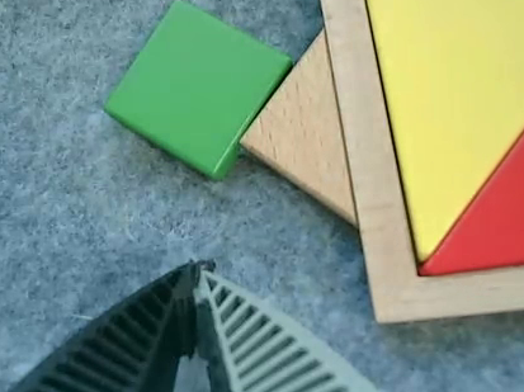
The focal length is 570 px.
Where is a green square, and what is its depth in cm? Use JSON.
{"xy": [201, 79], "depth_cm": 14.1}
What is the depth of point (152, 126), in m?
0.141
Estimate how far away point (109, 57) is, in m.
0.161
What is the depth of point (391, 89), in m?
0.128
